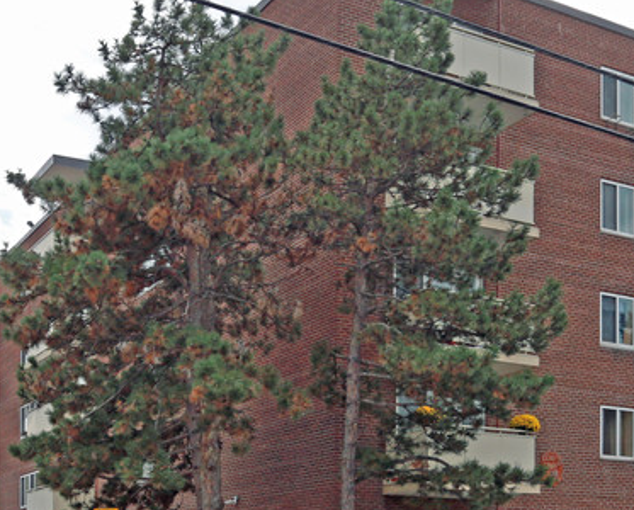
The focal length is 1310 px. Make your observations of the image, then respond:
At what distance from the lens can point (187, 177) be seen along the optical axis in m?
23.9

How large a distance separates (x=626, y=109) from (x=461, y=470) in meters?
13.9

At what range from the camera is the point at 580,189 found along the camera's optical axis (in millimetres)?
33506

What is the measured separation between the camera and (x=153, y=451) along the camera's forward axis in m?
24.1

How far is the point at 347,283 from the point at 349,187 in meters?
1.98

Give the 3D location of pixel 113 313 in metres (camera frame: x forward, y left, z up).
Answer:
(24.75, 3.87, -1.11)

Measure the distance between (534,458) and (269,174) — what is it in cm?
1024

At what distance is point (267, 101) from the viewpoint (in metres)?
26.1

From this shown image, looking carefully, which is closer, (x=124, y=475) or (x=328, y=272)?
(x=124, y=475)

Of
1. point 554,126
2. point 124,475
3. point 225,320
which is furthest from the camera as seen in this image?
point 554,126

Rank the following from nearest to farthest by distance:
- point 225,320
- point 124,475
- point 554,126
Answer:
point 124,475 → point 225,320 → point 554,126

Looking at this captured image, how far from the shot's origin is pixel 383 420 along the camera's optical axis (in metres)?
26.0

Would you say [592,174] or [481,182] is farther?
[592,174]

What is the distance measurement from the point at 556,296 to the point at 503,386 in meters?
2.35

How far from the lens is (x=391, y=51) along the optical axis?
25.4 metres

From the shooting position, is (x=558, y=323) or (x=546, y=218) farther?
(x=546, y=218)

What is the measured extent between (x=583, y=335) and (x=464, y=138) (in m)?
9.48

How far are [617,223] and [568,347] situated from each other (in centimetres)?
395

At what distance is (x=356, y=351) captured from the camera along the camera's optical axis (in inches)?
1028

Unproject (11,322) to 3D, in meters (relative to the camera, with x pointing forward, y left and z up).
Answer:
(25.08, 5.89, -1.29)

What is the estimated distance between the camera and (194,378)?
22.6 metres

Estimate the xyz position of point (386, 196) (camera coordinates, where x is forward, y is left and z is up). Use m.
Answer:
(27.55, -1.46, 1.23)

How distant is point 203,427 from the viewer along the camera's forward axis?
918 inches
